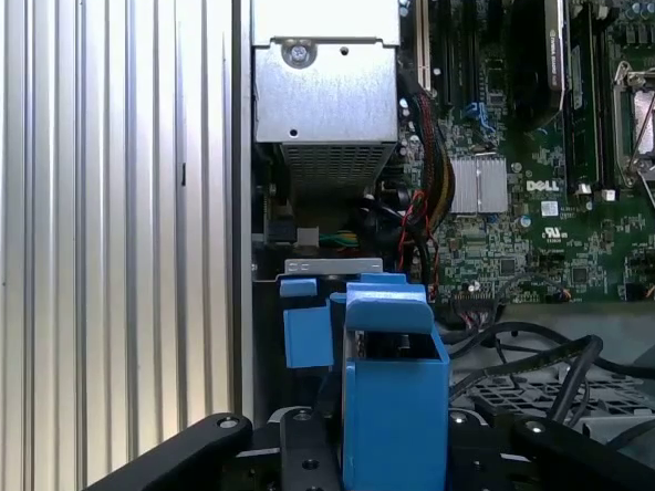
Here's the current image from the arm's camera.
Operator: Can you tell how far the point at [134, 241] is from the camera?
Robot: 35 cm.
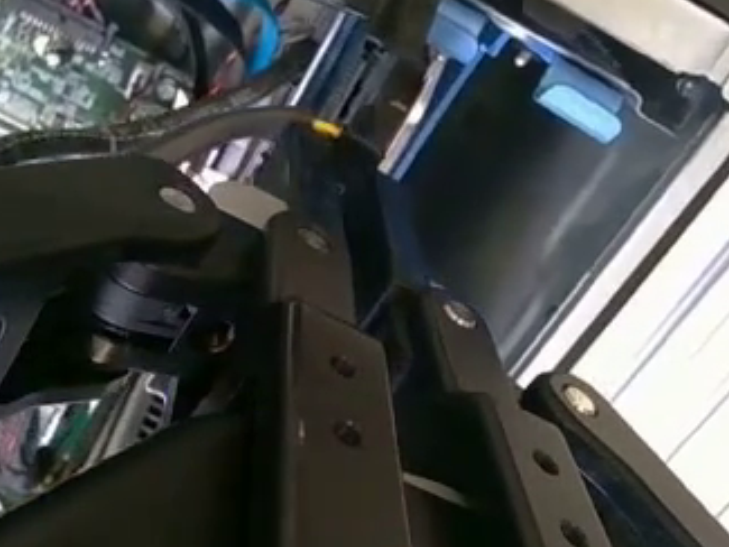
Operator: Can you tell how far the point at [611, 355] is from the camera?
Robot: 38 cm.
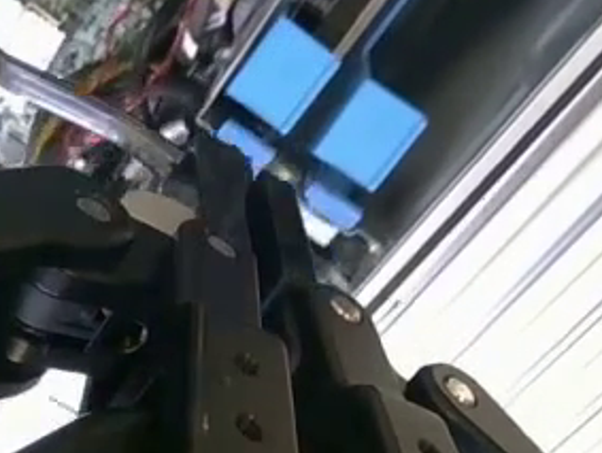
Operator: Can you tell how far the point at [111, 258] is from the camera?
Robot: 11 cm.
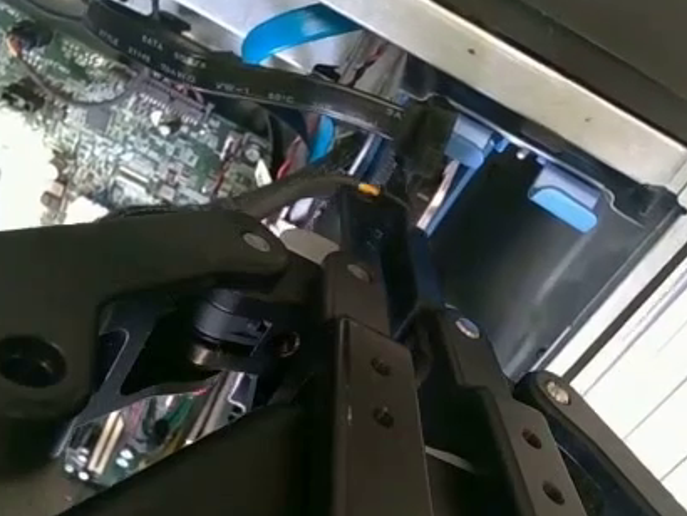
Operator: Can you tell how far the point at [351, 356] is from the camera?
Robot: 9 cm.
